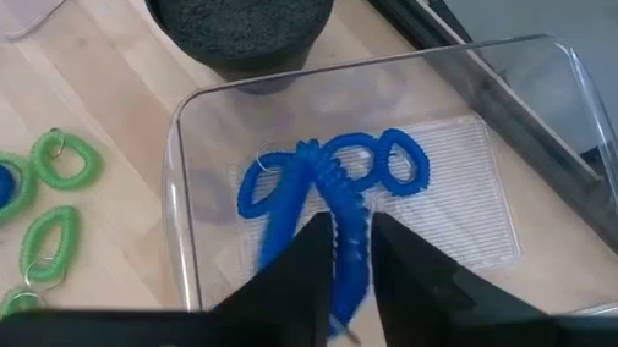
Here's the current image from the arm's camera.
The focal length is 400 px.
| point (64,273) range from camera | 30 centimetres |
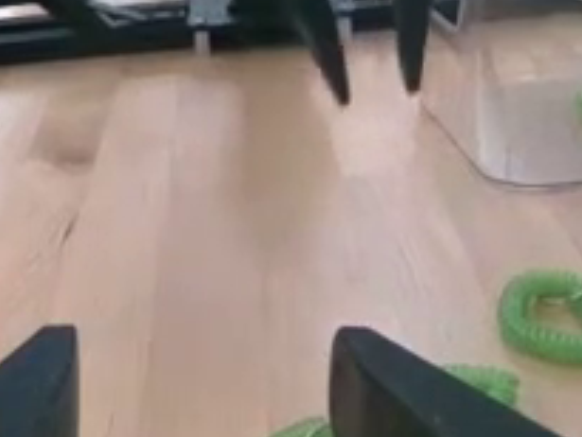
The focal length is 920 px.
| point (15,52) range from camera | 75 centimetres |
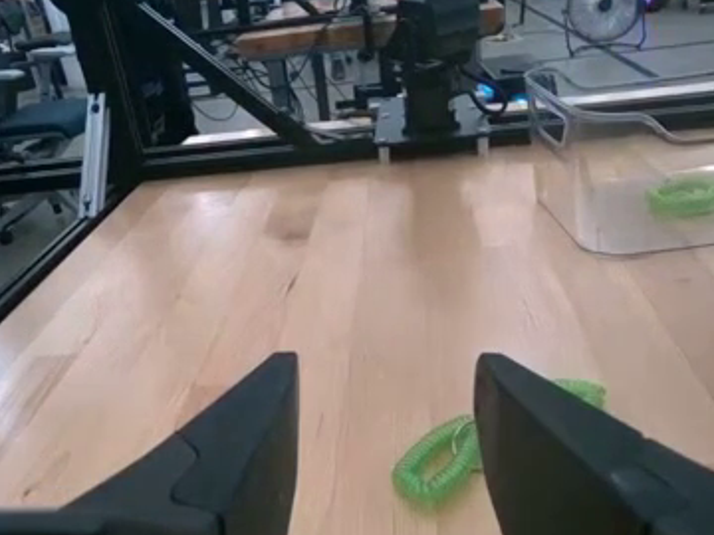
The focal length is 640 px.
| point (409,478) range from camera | 30 centimetres |
